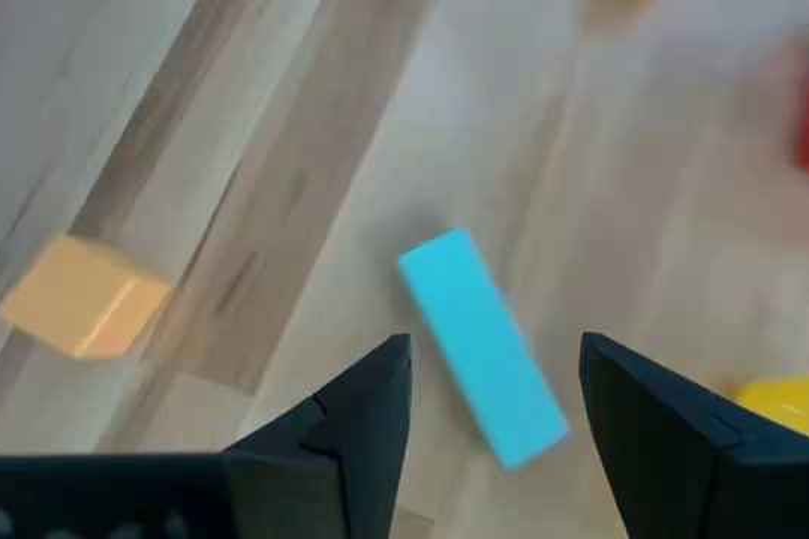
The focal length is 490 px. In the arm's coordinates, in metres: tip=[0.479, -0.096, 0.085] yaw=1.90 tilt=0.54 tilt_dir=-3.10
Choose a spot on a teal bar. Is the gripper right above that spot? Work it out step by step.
Teal bar: at (483, 348)
Where the gripper would land: (451, 352)
Offset right in the picture ~ 0.011 m
Offset up in the picture ~ 0.001 m
Picture right, in the arm's axes = (cos(yaw), sin(yaw)) = (cos(1.90), sin(1.90)) = (-0.323, 0.946)
Picture up, in the arm's axes = (-sin(yaw), cos(yaw)) = (-0.946, -0.323)
Move = offset right * picture right + offset up * picture up = 0.011 * (-0.323, 0.946) + 0.001 * (-0.946, -0.323) = (-0.004, 0.010) m
Goal = tip + move = (0.479, -0.096) + (-0.004, 0.010) = (0.475, -0.086) m
Distance to move = sqrt((-0.004)**2 + 0.010**2) = 0.011 m
Lined up (within 0.02 m)? 0.011 < 0.02, so yes
